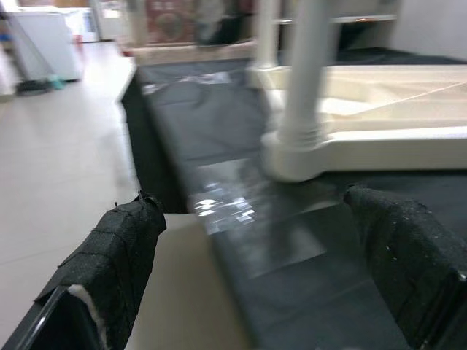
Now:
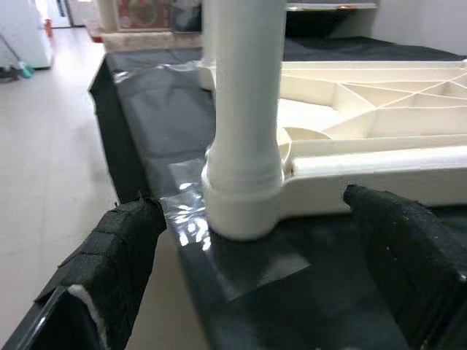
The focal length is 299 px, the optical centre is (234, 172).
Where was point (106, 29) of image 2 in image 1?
[135, 44]
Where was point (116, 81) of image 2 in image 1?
[147, 92]
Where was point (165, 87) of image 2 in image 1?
[192, 98]
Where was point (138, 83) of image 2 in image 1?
[167, 94]
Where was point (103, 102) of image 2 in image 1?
[133, 111]
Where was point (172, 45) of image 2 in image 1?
[196, 58]
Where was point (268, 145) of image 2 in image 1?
moved
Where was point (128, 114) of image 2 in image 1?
[160, 122]
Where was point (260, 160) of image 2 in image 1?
moved
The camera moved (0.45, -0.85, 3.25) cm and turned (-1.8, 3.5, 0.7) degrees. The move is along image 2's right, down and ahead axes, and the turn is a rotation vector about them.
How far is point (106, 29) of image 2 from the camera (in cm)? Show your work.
Same point in image 1: (135, 44)
Lens distortion: small
Corrected for the turn = (135, 44) rotated by (1.8, -3.5, -0.7) degrees = (111, 31)
Parallax in x = 111 - 106 = 5 px, too small to triangulate
Depth ≈ 103.9 cm
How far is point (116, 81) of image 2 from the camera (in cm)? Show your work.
Same point in image 1: (147, 92)
Lens distortion: small
Corrected for the turn = (147, 92) rotated by (1.8, -3.5, -0.7) degrees = (125, 81)
Parallax in x = 125 - 116 = 9 px, too small to triangulate
Depth ≈ 54.3 cm
